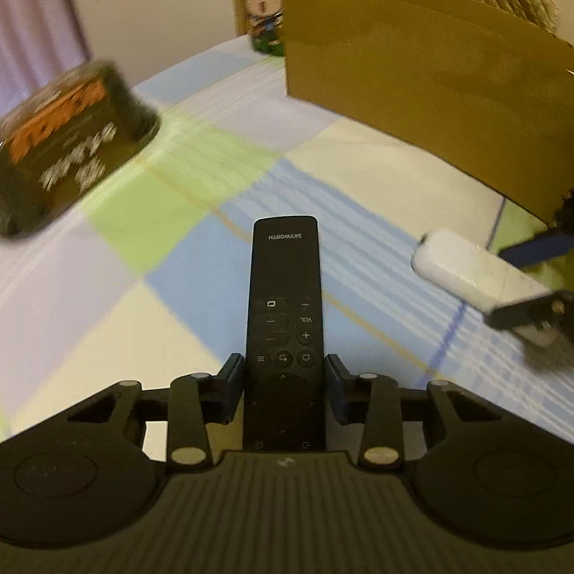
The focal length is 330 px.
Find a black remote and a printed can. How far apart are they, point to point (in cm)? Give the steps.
Black remote: pixel (285, 282), depth ≈ 17.5 cm
Printed can: pixel (263, 22), depth ≈ 33.1 cm
Offset across the image ≈ 34.0 cm
Depth offset = 33.1 - 17.5 = 15.6 cm
Total distance = sqrt(offset across the image^2 + depth offset^2) = sqrt(34.0^2 + 15.6^2) = 37.4 cm
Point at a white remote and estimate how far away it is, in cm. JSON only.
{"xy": [461, 265], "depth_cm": 17.7}
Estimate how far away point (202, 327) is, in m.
0.181
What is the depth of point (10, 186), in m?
0.191
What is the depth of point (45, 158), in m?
0.202
